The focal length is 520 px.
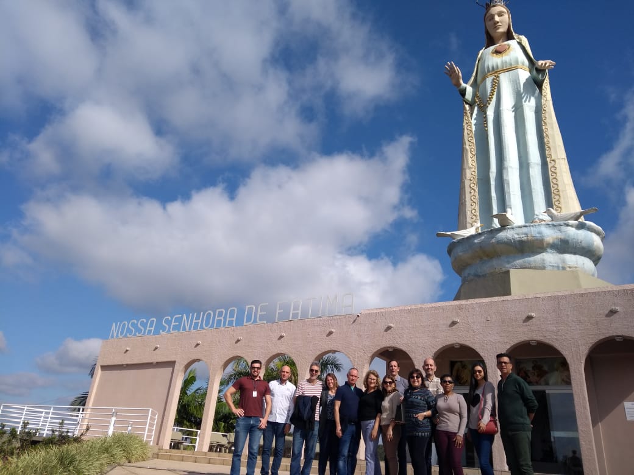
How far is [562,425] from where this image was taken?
12.2 metres

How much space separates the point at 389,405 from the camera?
6.87 metres

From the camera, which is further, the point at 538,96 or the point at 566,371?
the point at 538,96

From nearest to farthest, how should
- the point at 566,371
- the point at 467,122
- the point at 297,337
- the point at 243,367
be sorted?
the point at 566,371, the point at 297,337, the point at 467,122, the point at 243,367

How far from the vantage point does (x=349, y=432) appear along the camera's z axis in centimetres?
696

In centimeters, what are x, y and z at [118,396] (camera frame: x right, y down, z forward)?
(-721, 579, 1908)

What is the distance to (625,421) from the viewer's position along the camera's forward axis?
11312mm

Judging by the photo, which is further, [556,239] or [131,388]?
[131,388]

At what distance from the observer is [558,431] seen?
12219mm

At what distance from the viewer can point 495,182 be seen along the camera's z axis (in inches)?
672

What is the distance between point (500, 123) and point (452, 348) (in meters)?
8.01

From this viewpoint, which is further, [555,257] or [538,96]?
[538,96]

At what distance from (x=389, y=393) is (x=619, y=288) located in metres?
7.07

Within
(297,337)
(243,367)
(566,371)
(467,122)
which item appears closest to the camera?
(566,371)

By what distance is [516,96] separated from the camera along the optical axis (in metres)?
17.9

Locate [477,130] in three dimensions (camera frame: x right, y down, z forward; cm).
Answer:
(561, -375, 1839)

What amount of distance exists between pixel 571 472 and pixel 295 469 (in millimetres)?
7628

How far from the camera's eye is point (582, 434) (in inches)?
416

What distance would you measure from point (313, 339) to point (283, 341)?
3.49 ft

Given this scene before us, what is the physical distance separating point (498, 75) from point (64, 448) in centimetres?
1692

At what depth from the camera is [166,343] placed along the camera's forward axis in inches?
720

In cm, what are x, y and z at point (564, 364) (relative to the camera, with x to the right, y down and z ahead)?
(602, 309, 1278)

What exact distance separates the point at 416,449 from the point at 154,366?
14.0 meters
